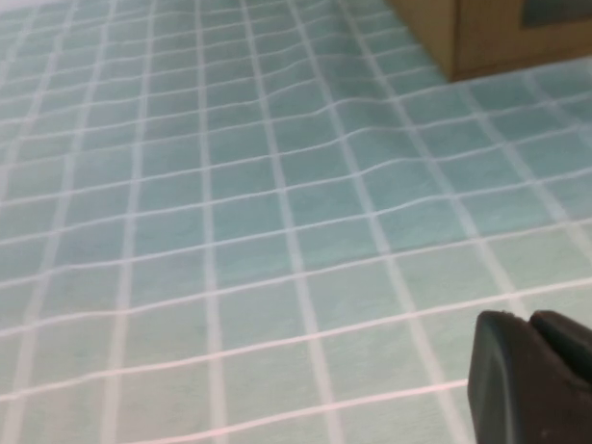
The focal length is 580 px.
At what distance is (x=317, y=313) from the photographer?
27.2 centimetres

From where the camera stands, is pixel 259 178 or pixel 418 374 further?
pixel 259 178

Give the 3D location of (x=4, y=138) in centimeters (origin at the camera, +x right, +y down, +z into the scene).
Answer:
(-22.2, -6.4, 45.3)

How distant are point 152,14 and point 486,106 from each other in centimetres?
37.7

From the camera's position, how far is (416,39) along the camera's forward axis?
47.1 centimetres

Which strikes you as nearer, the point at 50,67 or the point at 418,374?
the point at 418,374

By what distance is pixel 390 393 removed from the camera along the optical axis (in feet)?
0.769

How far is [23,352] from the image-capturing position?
28.3 centimetres

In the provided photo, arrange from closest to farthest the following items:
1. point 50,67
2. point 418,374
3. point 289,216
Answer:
point 418,374 < point 289,216 < point 50,67

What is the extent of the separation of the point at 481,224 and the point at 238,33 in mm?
330

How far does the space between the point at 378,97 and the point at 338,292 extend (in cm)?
18.4

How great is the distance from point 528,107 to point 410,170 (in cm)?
9.8

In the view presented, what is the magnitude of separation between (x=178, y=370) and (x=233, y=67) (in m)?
0.295

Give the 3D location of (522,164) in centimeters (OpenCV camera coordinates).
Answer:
(12.8, -3.3, 33.4)

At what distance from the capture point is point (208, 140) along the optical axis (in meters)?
0.405

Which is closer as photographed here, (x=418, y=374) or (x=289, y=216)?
(x=418, y=374)

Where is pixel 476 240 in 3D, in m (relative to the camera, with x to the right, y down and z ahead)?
(0.090, 0.009, 0.293)

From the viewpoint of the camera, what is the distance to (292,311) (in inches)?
10.84

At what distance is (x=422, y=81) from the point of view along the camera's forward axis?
422 millimetres

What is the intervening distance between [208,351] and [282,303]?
4.1cm

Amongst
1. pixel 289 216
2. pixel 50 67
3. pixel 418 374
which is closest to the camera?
pixel 418 374

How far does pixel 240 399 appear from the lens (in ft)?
0.800

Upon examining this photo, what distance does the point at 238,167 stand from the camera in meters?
0.374
